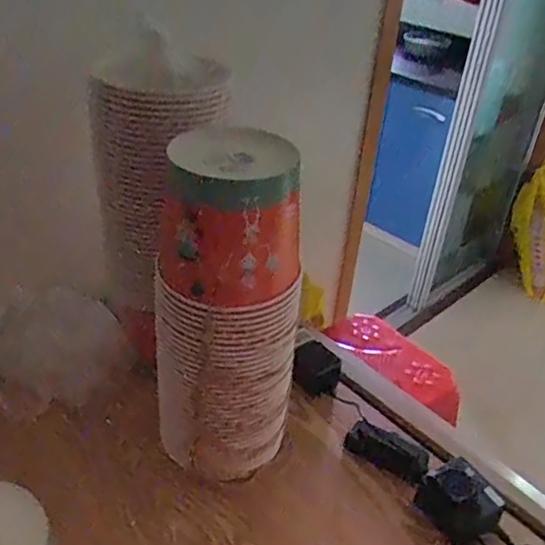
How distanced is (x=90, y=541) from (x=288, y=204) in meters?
0.437

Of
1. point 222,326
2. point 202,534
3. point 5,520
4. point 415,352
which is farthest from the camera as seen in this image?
point 415,352

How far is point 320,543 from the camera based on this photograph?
2.194 ft

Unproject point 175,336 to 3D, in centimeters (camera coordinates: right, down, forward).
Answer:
(-10.5, 6.9, 63.3)

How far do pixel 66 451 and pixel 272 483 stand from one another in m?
0.267

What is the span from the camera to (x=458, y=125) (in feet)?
7.698

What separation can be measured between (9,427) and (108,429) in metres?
0.123

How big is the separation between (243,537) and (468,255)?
193.2cm

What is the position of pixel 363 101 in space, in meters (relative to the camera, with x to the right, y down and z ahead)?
(0.220, -0.413, 1.414)

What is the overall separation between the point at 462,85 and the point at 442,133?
455 millimetres

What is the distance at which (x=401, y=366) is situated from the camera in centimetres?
118.3

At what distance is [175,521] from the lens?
2.208 ft

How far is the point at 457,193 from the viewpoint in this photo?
2.232 meters

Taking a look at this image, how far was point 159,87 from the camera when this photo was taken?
0.724m

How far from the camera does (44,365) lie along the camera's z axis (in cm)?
80.0

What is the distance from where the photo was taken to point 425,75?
206.1 centimetres

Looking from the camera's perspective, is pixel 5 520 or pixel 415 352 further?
pixel 415 352

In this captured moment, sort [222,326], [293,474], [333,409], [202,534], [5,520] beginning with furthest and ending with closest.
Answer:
[333,409]
[293,474]
[202,534]
[222,326]
[5,520]

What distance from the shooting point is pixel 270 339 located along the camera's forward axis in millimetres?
610

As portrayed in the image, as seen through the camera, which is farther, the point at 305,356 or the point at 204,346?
the point at 305,356

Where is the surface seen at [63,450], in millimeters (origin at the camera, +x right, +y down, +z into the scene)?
(-267, 228, 747)

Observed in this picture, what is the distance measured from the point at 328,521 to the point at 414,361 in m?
0.551
